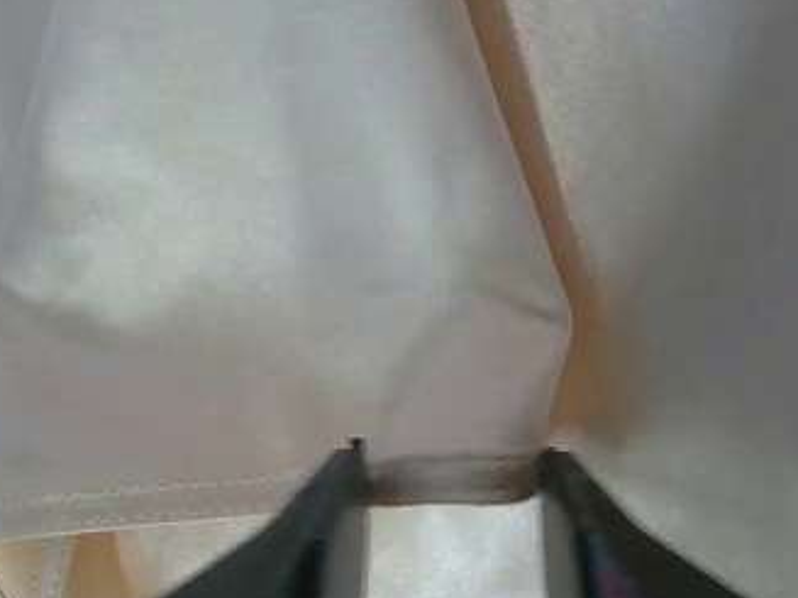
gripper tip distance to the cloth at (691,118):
6.3 cm
